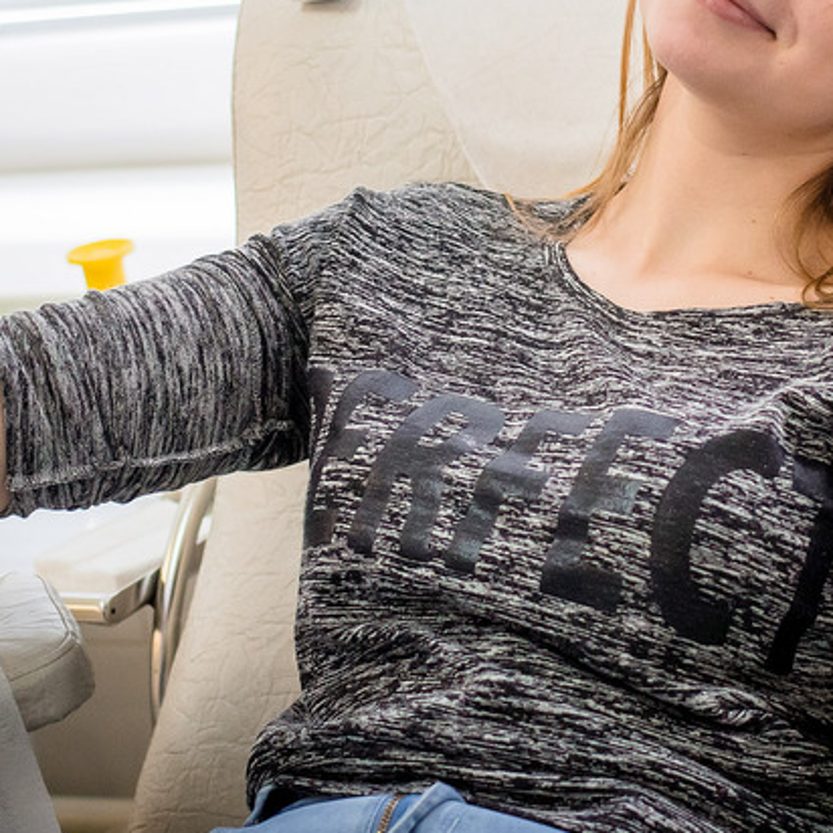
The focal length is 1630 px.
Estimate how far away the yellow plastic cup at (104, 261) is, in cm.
155.7
